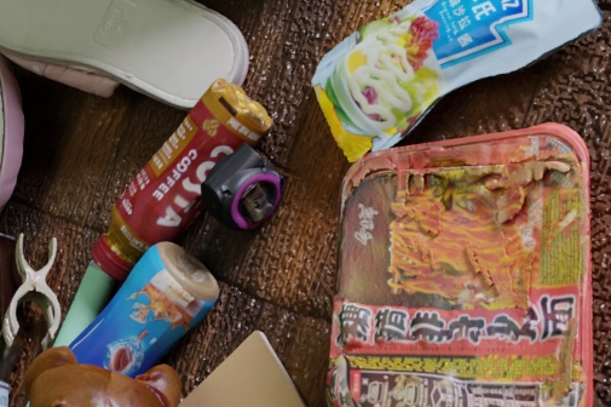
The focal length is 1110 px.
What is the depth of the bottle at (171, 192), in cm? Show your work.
Edges: (249, 96), (102, 271)
Physical span ≈ 17.8 cm
Apparent span = sqrt((249 - 102)^2 + (271 - 96)^2) = 229 px
Depth = focal length * physical span / apparent span = 1110 * 17.8 / 229 = 86.3 cm
